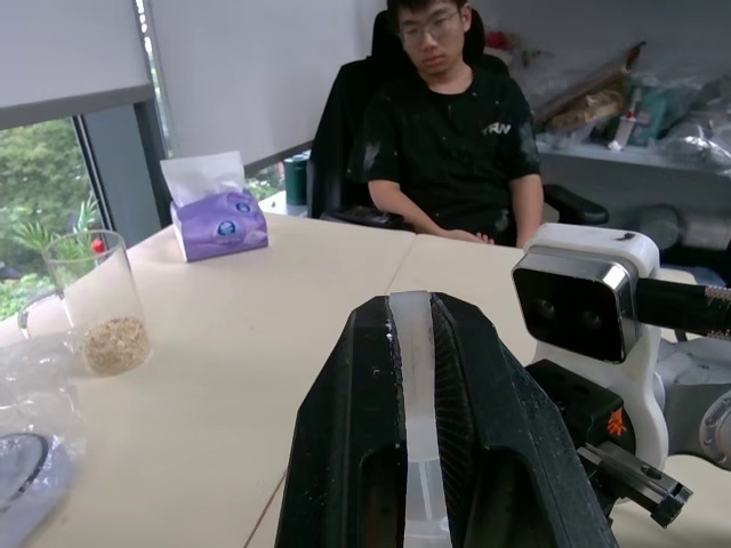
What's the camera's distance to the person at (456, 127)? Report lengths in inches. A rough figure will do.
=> 43 in.
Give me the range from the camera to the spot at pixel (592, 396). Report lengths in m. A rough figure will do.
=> 0.17 m.
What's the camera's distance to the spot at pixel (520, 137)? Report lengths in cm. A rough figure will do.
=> 111 cm.
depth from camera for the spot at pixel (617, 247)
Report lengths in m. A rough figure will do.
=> 0.15 m.
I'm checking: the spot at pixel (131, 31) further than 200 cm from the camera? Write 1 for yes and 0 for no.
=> 0
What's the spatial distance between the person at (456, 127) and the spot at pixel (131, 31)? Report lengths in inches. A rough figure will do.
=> 28 in.
